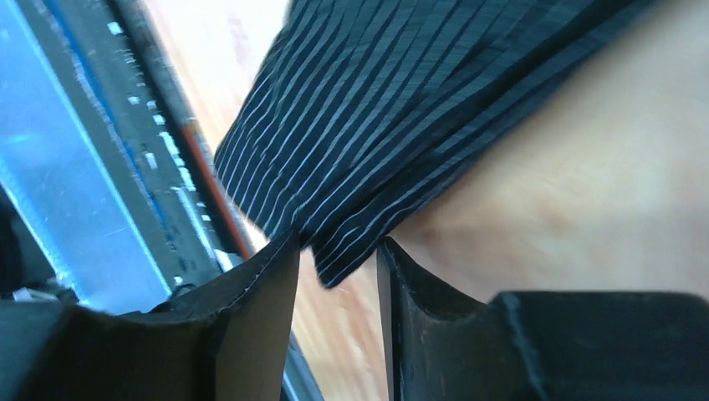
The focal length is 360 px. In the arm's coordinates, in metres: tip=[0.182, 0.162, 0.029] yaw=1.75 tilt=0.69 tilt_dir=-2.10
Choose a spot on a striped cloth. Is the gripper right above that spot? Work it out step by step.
Striped cloth: at (400, 81)
Where the gripper would land: (336, 241)
Offset right in the image ≈ 0.020 m
Offset up in the image ≈ 0.064 m
Image right, in the arm's axes = (cos(yaw), sin(yaw)) = (cos(1.75), sin(1.75)) = (-0.178, 0.984)
Image up, in the arm's axes = (-sin(yaw), cos(yaw)) = (-0.984, -0.178)
Move = offset right · image right + offset up · image up = 0.020 · (-0.178, 0.984) + 0.064 · (-0.984, -0.178) = (-0.067, 0.008) m
Goal = tip + move = (0.182, 0.162) + (-0.067, 0.008) = (0.115, 0.170) m
Distance to move = √((-0.067)² + 0.008²) = 0.067 m
Lined up (within 0.02 m)? 0.067 ≥ 0.02, so no
